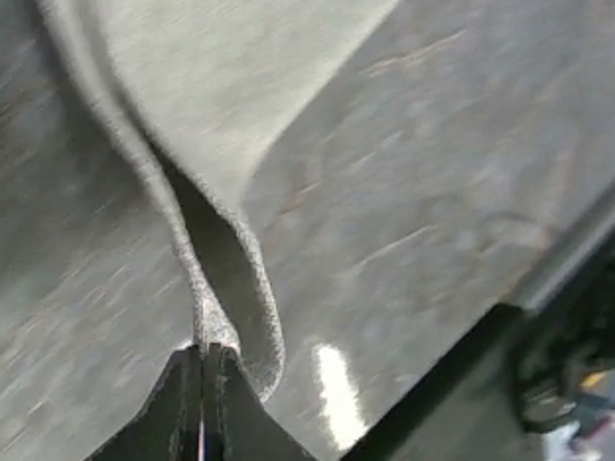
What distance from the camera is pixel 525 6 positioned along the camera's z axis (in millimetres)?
362

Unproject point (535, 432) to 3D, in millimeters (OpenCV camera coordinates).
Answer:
(126, 114, 446)

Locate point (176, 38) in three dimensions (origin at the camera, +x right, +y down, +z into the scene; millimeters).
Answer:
(-36, -52, 209)

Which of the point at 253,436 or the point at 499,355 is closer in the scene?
the point at 253,436

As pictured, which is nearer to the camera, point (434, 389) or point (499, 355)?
point (434, 389)

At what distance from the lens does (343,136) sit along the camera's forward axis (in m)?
0.277

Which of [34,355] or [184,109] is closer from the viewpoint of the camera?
[34,355]

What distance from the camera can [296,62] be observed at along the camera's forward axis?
24.6cm

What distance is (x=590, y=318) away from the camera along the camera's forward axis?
1.509 ft

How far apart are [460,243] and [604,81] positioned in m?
0.156

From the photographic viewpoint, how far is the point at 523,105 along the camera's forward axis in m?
0.377

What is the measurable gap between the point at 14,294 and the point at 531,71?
0.276m

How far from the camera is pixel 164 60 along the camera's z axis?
8.16 inches

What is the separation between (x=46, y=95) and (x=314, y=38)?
97mm

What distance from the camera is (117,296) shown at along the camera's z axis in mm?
211

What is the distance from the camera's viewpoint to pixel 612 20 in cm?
43.8

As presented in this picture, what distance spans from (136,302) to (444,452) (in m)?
0.214
